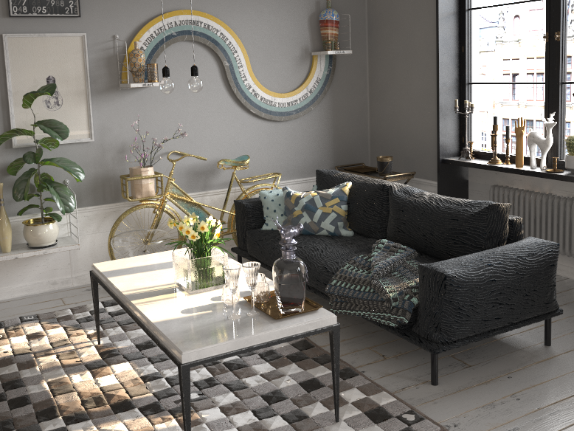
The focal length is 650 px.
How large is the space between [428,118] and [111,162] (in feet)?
8.53

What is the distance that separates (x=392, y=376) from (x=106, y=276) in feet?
5.18

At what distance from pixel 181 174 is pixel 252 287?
260 cm

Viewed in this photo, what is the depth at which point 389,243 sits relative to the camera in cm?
388

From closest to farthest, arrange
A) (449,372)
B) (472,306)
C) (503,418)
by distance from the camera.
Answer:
(503,418), (472,306), (449,372)

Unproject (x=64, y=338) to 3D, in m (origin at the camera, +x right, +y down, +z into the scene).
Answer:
(-1.34, 0.73, 3.96)

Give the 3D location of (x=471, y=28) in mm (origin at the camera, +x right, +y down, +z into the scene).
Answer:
(1490, -1507, 5198)

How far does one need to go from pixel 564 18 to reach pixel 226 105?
8.58ft

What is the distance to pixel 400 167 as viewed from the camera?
5827mm

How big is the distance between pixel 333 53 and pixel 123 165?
2002 mm

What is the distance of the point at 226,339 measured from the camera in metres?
2.65

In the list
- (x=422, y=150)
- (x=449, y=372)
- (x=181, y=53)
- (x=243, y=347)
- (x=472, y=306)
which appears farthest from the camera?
(x=422, y=150)

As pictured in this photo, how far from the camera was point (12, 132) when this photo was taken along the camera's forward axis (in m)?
4.38

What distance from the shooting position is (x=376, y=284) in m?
3.48

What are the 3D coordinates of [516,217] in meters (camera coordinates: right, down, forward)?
(1.30, 0.01, 3.76)

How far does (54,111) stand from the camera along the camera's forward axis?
4672mm

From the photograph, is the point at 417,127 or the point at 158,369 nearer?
the point at 158,369

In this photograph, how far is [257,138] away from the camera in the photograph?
18.3 ft

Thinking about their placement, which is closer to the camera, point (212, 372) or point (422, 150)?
point (212, 372)

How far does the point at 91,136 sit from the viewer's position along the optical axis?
483 cm

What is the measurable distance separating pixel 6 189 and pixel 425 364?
310 cm

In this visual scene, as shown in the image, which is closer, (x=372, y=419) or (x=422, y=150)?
(x=372, y=419)

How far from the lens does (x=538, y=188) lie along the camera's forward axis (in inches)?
194
